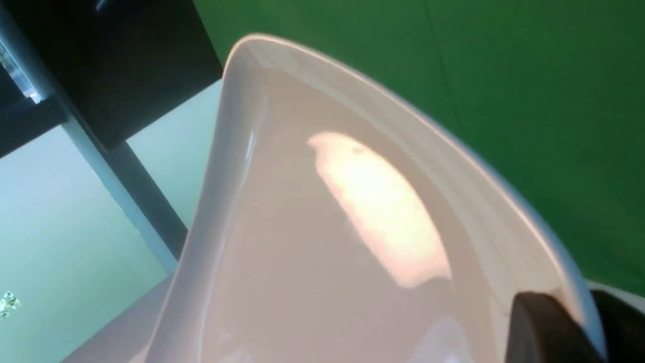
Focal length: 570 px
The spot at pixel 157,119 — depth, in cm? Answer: 73.3 centimeters.
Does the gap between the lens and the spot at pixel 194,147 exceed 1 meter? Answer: Yes.
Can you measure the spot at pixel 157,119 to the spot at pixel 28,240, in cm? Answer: 88.9 centimeters.
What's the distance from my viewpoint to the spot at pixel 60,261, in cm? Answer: 147.1 centimeters.
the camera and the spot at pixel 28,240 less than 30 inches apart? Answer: No.
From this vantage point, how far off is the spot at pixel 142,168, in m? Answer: 1.421 meters.
